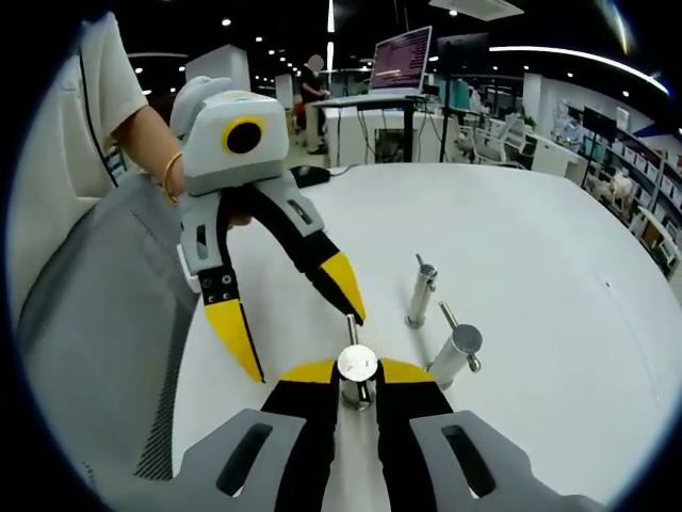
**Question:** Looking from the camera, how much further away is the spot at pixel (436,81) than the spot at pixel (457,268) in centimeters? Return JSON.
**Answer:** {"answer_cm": 345.3}

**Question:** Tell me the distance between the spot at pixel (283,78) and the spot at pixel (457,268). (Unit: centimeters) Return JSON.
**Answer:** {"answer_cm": 598.2}

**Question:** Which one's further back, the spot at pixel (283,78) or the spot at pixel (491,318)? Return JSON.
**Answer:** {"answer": "spot at pixel (283,78)"}

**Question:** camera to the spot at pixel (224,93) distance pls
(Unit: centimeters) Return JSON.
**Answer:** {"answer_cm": 10.3}

